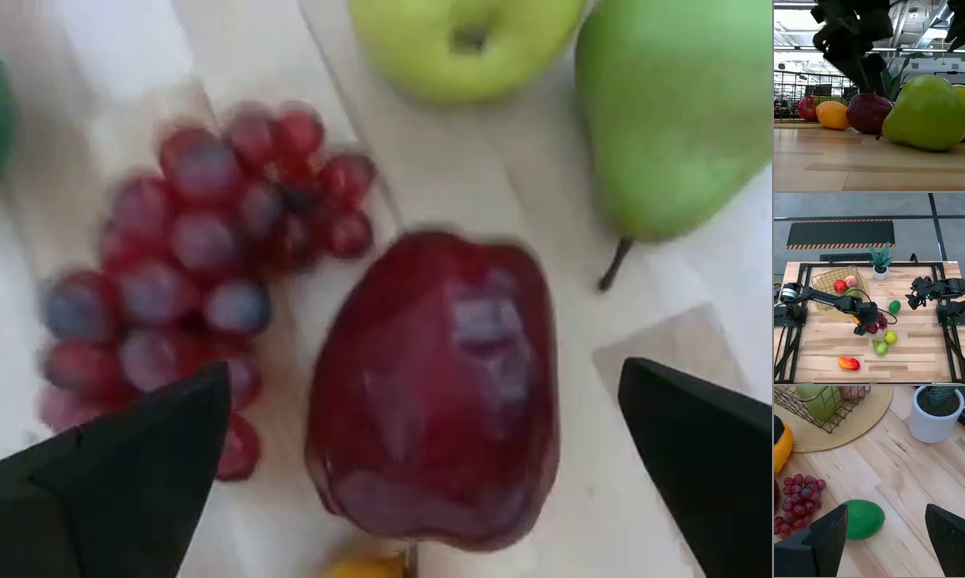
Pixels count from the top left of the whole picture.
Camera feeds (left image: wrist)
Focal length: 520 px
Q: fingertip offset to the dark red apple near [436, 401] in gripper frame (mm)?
Right by 3 millimetres, down by 5 millimetres, forward by 3 millimetres
